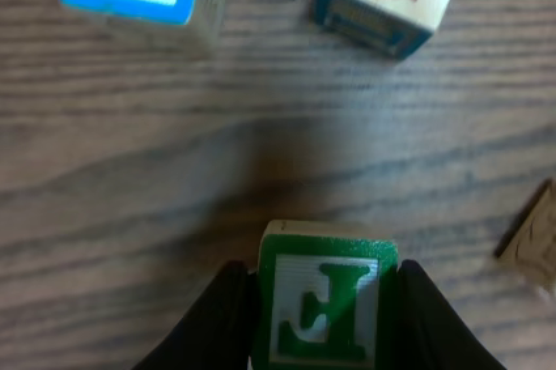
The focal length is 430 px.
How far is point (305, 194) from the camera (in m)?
0.124
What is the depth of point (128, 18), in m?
0.096
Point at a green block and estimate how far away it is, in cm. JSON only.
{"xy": [327, 269], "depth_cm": 8.2}
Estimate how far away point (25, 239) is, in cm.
12.2
